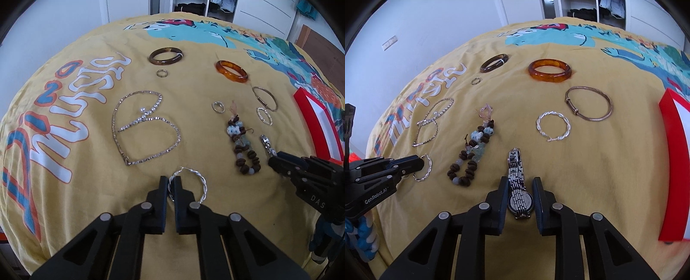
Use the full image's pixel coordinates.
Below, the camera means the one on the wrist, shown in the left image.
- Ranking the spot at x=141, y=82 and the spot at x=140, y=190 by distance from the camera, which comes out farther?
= spot at x=141, y=82
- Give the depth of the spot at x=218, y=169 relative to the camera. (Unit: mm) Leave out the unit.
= 131
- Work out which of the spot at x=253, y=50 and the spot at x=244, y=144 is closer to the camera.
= spot at x=244, y=144
